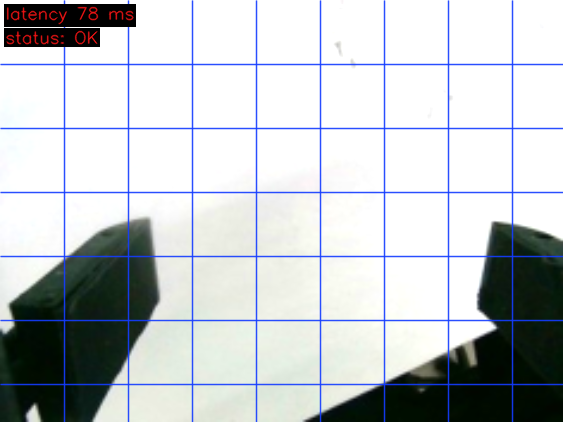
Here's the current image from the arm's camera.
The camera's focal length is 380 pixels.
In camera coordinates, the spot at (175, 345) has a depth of 0.18 m.
